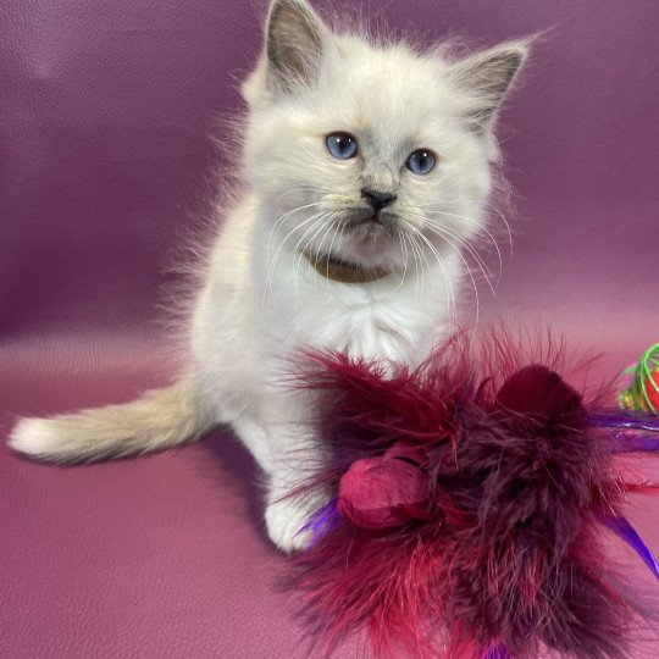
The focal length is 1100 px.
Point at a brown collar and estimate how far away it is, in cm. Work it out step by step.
Pixel: (344, 270)
Endpoints: (303, 253), (386, 276)
Size in the image = √((386 − 303)² + (276 − 253)²) = 86 px
Actual size ≈ 3.0 cm
Distance from the camera = focal length × actual size ÷ size in the image = 1100 × 3.0 ÷ 86 = 38.4 cm
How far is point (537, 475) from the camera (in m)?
0.345
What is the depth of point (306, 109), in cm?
37.4
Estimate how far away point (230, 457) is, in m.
0.439
